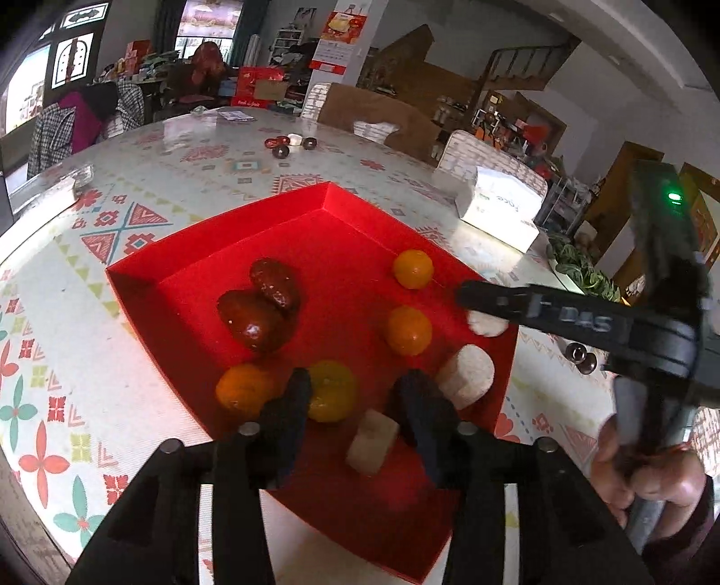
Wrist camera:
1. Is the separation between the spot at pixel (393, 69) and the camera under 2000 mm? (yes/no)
No
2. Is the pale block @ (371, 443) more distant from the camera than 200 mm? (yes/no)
No
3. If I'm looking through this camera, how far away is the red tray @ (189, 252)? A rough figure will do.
The depth is 174 mm.
